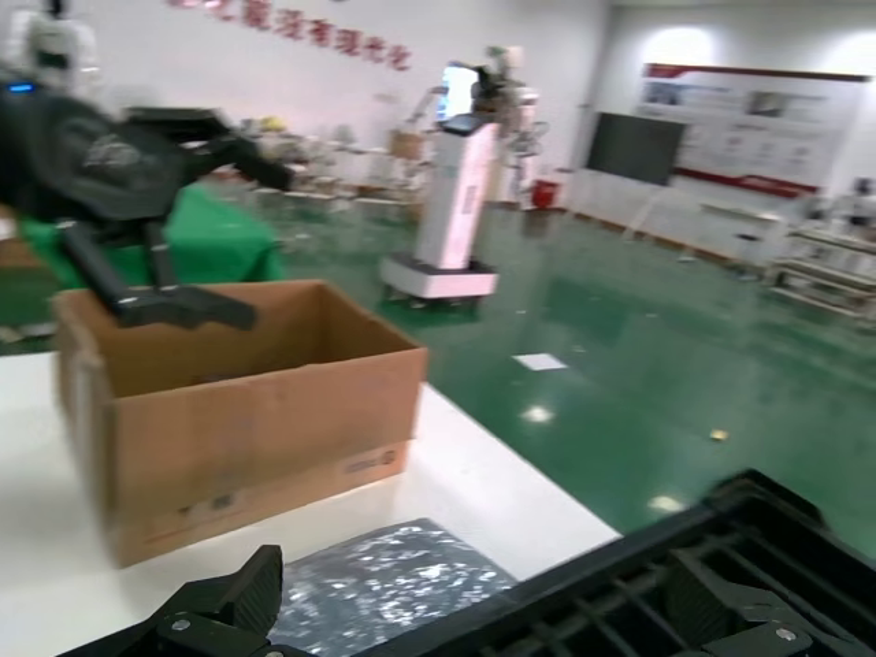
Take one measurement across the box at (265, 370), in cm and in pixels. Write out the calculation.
Actual size: about 34.5 cm
Endpoints: (70, 437), (392, 328)
Apparent size = sqrt((392 - 70)^2 + (437 - 328)^2) = 340 px
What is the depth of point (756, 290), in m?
6.472
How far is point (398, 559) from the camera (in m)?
0.507
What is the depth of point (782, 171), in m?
6.607
